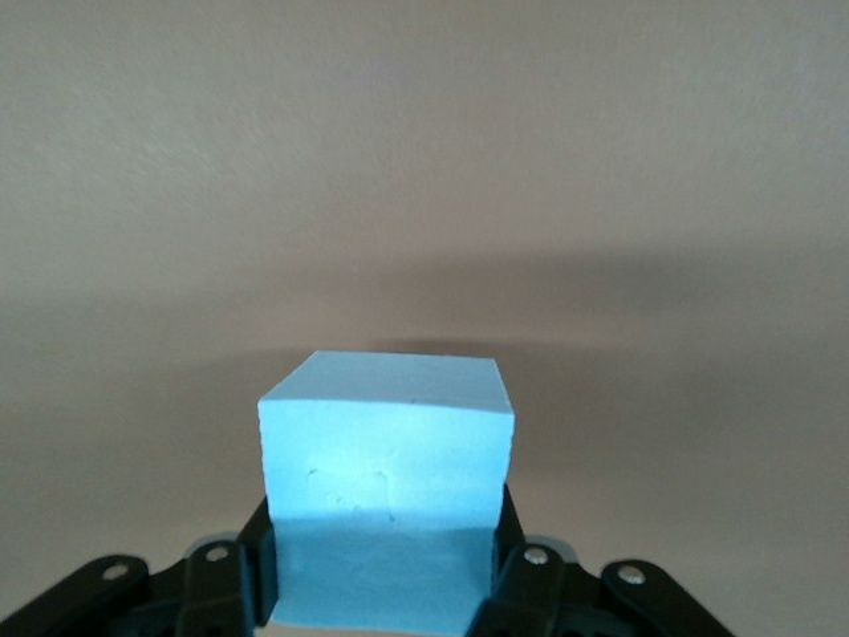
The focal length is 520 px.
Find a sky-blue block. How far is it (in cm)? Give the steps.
Location: (388, 445)
Endpoints: (265, 486), (501, 498)
Apparent span = √((501 - 265)² + (498 - 486)²) = 236 px
True span ≈ 6.0 cm
Depth = focal length × true span / apparent span = 520 × 6.0 / 236 = 13.2 cm
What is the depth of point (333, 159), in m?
0.214
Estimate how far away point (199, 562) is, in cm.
11.1
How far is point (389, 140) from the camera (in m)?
0.212
